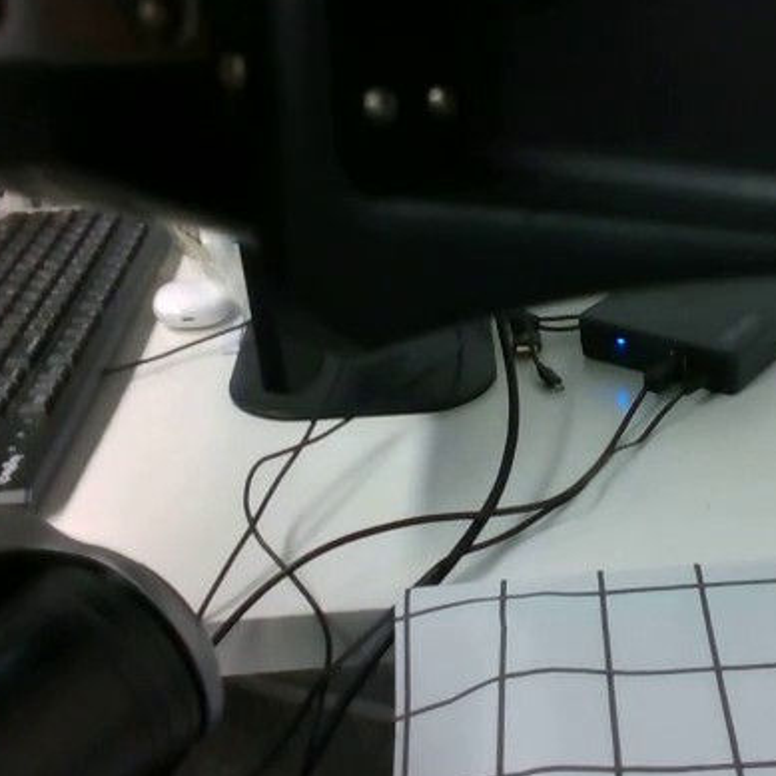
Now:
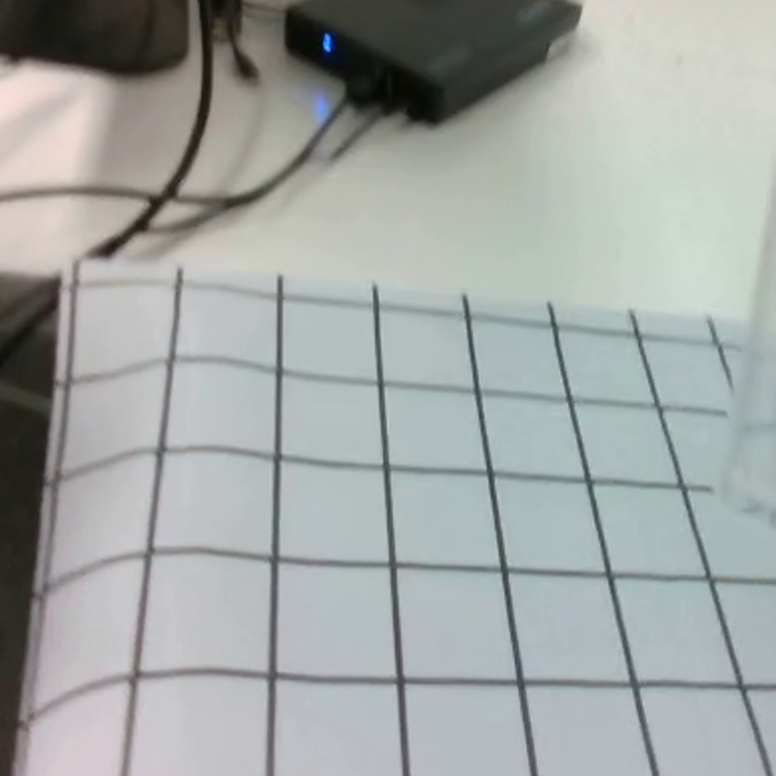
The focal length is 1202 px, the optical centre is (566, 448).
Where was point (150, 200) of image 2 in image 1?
[473, 518]
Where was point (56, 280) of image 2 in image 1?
[392, 612]
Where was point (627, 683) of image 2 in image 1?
out of view
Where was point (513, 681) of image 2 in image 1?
out of view
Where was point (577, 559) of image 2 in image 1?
out of view
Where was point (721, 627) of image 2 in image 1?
out of view
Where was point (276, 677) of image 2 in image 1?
out of view
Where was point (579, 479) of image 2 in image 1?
out of view
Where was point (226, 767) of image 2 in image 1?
out of view
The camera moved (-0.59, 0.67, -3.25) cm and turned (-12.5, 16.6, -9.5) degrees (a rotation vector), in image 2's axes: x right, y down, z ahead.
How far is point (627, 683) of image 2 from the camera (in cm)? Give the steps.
Same point in image 1: out of view, so can't triangulate
Depth by eye ≈ 39.1 cm
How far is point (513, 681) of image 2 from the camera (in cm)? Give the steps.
Same point in image 1: out of view, so can't triangulate
Depth by eye ≈ 38.0 cm
